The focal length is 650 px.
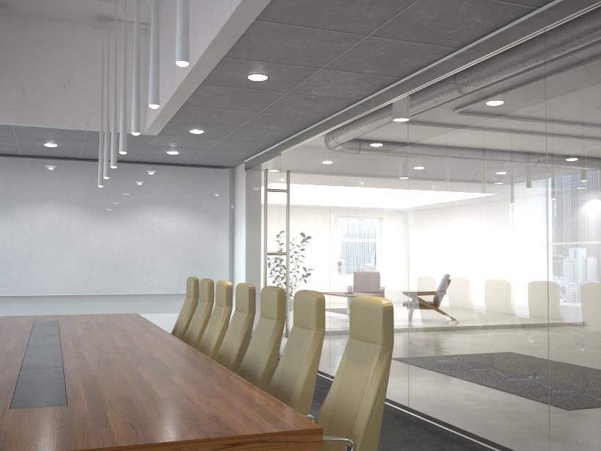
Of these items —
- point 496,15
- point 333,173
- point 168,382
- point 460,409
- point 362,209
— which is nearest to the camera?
point 168,382

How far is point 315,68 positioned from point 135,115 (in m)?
2.00

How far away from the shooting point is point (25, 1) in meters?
8.53

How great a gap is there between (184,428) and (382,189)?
16.0 ft

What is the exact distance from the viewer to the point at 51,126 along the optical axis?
9.20 metres

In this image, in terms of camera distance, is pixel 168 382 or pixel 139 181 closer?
pixel 168 382

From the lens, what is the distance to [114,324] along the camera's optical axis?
729 centimetres

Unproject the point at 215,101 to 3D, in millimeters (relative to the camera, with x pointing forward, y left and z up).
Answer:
(7785, 1017, 1472)

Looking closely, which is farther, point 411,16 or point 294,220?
point 294,220

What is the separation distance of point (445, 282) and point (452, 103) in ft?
5.43

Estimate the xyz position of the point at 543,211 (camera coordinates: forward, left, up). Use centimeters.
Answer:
(487, -181, 10)

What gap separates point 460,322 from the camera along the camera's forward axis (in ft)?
19.0

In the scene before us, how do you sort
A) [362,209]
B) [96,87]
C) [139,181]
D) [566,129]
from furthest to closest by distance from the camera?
[139,181], [96,87], [362,209], [566,129]

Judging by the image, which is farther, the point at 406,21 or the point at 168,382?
the point at 406,21

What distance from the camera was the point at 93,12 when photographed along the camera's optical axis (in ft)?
29.3

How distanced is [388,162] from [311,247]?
7.87 ft

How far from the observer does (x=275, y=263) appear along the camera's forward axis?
10.6 metres

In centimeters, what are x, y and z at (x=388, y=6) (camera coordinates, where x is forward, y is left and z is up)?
(487, -65, 163)

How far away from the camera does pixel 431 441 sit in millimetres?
5846

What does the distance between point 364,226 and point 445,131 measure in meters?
1.86

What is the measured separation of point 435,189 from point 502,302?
1.41 meters

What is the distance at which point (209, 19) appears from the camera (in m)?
5.72

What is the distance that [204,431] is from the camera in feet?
8.88
